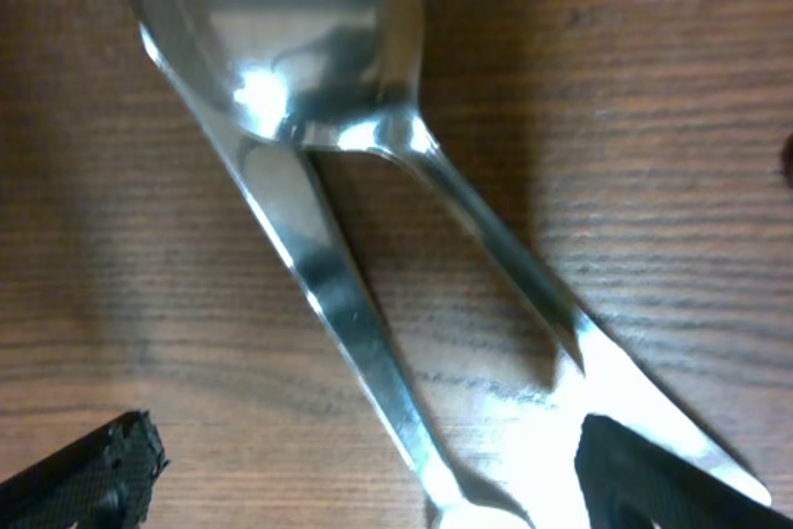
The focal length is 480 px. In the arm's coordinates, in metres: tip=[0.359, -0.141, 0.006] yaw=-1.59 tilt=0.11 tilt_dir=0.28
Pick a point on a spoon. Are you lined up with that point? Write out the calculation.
Spoon: pixel (300, 65)
Spot straight below the gripper: (364, 394)
Offset right in the picture ≈ -0.012 m
Offset up in the picture ≈ 0.070 m
Picture right, in the arm's axes = (cos(yaw), sin(yaw)) = (cos(-1.59), sin(-1.59)) = (-0.019, -1.000)
Picture up, in the arm's axes = (-sin(yaw), cos(yaw)) = (1.000, -0.019)
Move = offset right * picture right + offset up * picture up = -0.012 * (-0.019, -1.000) + 0.070 * (1.000, -0.019) = (0.070, 0.011) m
Target = tip + move = (0.359, -0.141) + (0.070, 0.011) = (0.429, -0.130) m
Distance to move = sqrt(0.070^2 + 0.011^2) = 0.071 m
Lined up (within 0.02 m)? 0.071 >= 0.02, so no
